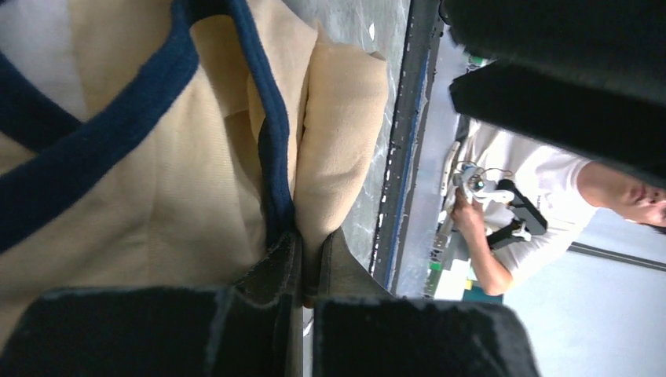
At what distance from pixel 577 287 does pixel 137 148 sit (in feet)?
8.72

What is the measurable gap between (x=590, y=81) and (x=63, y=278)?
0.375 feet

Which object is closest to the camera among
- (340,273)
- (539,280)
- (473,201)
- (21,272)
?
(21,272)

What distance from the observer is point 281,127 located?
0.345 feet

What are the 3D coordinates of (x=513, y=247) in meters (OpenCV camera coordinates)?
(0.536, 0.169, 0.997)

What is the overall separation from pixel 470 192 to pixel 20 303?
1072 millimetres

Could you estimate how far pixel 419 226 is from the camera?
0.51 m

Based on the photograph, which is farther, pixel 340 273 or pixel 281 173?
pixel 281 173

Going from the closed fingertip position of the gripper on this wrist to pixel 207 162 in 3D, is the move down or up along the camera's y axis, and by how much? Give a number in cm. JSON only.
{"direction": "up", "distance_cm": 2.5}

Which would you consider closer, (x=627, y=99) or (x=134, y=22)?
(x=134, y=22)

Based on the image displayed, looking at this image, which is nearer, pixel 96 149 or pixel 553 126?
pixel 96 149

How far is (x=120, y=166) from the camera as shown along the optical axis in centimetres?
7.2

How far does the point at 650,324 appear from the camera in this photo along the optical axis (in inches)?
81.14

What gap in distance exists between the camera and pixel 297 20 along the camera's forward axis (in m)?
0.11

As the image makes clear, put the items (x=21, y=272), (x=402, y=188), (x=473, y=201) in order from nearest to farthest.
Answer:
(x=21, y=272) → (x=402, y=188) → (x=473, y=201)

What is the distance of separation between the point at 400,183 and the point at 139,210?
0.28 metres

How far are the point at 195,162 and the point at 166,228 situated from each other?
0.061 feet

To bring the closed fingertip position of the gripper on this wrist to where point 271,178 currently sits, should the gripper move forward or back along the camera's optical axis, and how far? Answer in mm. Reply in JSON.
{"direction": "back", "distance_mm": 37}

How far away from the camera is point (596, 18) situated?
0.06 meters

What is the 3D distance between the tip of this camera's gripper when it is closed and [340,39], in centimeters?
9.1

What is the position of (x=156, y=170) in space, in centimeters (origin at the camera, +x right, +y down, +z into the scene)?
(-4.2, -0.5, 8.0)

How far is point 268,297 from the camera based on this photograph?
71mm

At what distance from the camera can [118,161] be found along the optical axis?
72mm

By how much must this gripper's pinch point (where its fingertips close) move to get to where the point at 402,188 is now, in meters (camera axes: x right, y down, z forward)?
(0.077, -0.020, 0.193)

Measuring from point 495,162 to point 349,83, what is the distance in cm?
109.2

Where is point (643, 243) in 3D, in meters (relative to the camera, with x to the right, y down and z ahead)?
(1.955, 0.334, 2.105)

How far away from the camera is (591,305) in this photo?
2.10 meters
